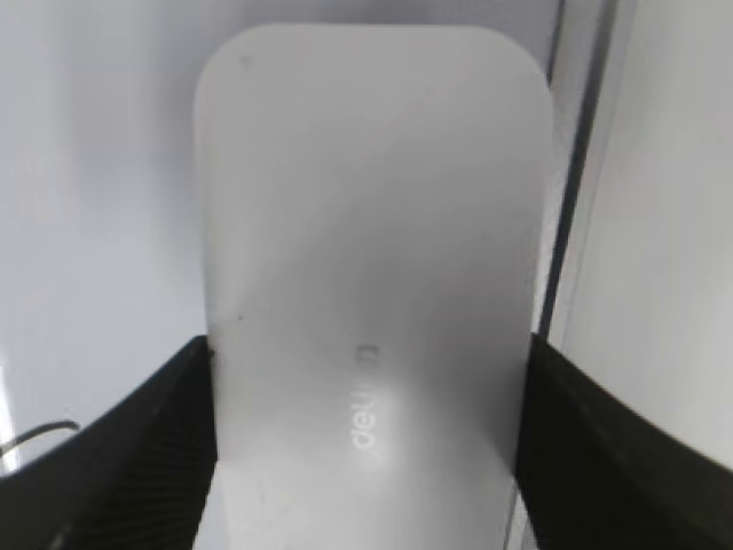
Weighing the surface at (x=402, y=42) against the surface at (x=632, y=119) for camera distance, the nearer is the surface at (x=402, y=42).
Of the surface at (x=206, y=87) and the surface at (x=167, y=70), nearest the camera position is the surface at (x=206, y=87).
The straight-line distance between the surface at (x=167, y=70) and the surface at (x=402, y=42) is 2.9 inches.
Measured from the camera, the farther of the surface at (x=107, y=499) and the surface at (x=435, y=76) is the surface at (x=435, y=76).
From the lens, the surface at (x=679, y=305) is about 7.2 inches away.
